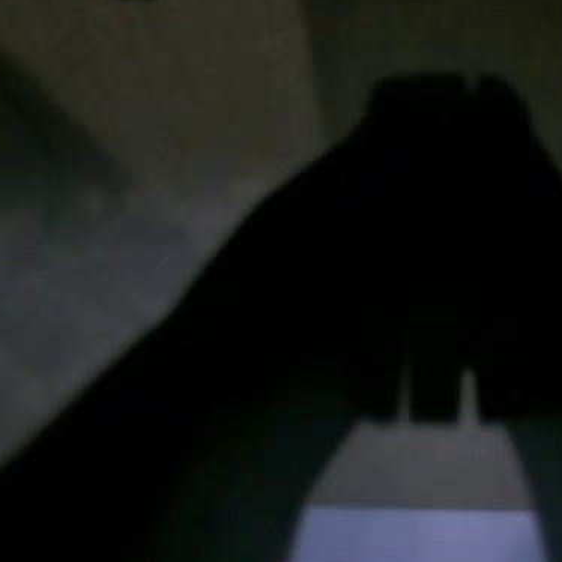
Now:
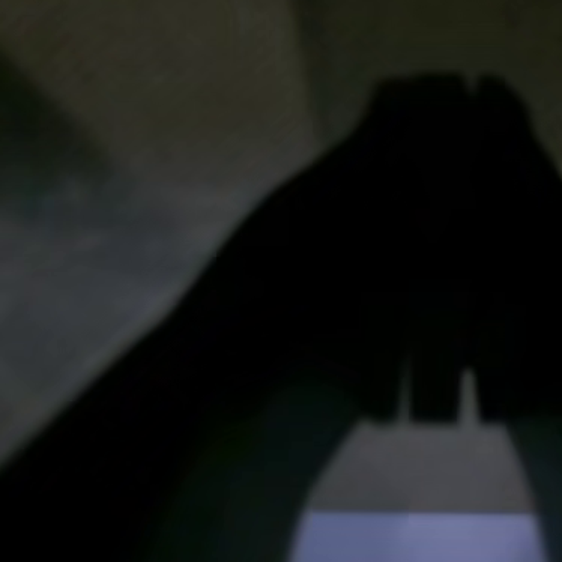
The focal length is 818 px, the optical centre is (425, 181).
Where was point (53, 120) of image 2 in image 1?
[71, 135]
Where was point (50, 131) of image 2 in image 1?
[68, 145]
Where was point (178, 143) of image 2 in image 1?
[193, 158]
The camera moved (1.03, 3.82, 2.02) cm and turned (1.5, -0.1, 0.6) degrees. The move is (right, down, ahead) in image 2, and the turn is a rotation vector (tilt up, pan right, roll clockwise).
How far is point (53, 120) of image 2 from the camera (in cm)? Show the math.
Match in image 1: (71, 135)
Lens distortion: small
Without the rotation = (71, 135) rotated by (-1.5, 0.1, -0.6) degrees = (73, 160)
Disparity in y = 160 - 120 = 40 px
Pixels from centre = 160 - 181 = -21 px
Depth = (focal length * move down - pixels from centre * move ahead) / disparity = (818 * 3.82 - (-21) * 2.02) / 40 = (3124.76 - (-42.42)) / 40 = 3167.18 / 40 = 79.2 cm
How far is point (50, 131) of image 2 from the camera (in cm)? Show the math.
Match in image 1: (68, 145)
Lens distortion: small
Without the rotation = (68, 145) rotated by (-1.5, 0.1, -0.6) degrees = (70, 170)
Disparity in y = 170 - 131 = 39 px
Pixels from centre = 170 - 181 = -11 px
Depth = (focal length * move down - pixels from centre * move ahead) / disparity = (818 * 3.82 - (-11) * 2.02) / 39 = (3124.76 - (-22.22)) / 39 = 3146.98 / 39 = 80.7 cm
